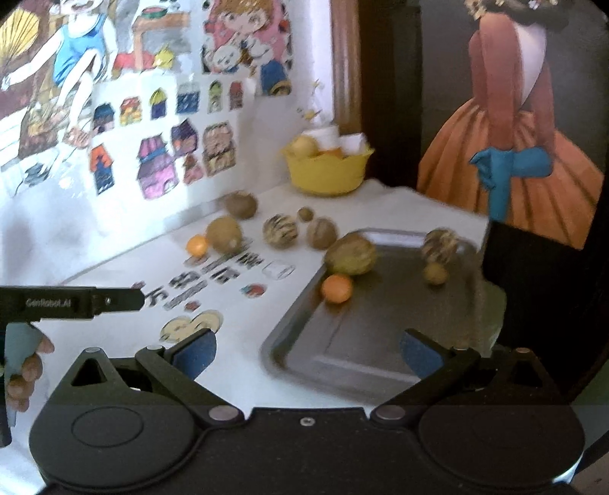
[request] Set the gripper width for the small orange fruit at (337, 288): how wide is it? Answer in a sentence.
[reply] Edge to edge, the small orange fruit at (337, 288) spans 3.5 cm.
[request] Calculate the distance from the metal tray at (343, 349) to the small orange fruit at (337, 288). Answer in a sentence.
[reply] The distance of the metal tray at (343, 349) from the small orange fruit at (337, 288) is about 7.4 cm.
